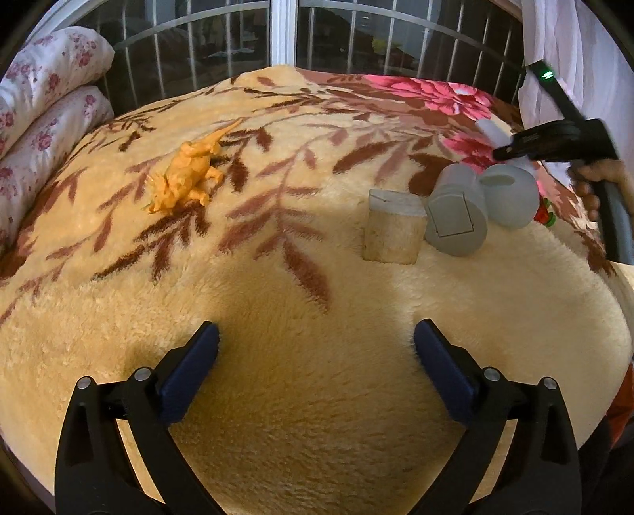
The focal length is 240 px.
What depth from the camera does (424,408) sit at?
0.076 m

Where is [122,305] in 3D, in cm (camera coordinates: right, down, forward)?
(-11.0, 2.7, 10.2)

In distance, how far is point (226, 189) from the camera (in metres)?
0.184

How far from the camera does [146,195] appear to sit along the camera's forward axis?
0.174 meters

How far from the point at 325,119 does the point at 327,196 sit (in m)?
0.162

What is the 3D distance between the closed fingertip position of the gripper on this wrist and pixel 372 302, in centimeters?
3.3

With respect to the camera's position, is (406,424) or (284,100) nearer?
(406,424)

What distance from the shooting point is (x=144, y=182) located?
183 mm

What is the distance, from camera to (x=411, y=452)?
6.4 cm

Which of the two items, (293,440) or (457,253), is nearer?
(293,440)

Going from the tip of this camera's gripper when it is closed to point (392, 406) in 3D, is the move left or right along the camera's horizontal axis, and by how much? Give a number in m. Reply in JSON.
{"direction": "right", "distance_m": 0.028}

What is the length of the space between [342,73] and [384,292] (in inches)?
26.83

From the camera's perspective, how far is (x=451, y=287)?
12.7 cm

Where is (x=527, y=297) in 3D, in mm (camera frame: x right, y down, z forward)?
(142, 27, 119)

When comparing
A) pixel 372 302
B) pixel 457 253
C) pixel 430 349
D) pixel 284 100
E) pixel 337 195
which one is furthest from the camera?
pixel 284 100

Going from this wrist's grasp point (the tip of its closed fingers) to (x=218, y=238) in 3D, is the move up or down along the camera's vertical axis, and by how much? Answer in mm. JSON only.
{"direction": "up", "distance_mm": 47}

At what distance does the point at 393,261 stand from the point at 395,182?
0.102 meters

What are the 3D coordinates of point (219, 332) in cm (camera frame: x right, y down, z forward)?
(-4.4, 3.4, 9.9)

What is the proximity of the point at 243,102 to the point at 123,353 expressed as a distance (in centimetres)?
38.2

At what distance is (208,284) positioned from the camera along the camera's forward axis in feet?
0.396

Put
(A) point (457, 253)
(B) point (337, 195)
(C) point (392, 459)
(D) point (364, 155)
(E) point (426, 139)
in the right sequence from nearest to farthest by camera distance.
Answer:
(C) point (392, 459) → (A) point (457, 253) → (B) point (337, 195) → (D) point (364, 155) → (E) point (426, 139)

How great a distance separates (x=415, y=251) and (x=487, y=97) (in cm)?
70.3

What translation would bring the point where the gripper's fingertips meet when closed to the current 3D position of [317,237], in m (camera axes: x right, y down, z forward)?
(-0.001, -0.048, 0.027)

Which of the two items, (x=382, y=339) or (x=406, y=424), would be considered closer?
(x=406, y=424)

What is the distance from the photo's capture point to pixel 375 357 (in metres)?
0.094

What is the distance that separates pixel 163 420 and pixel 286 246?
0.392 feet

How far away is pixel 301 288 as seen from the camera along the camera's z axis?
0.121 meters
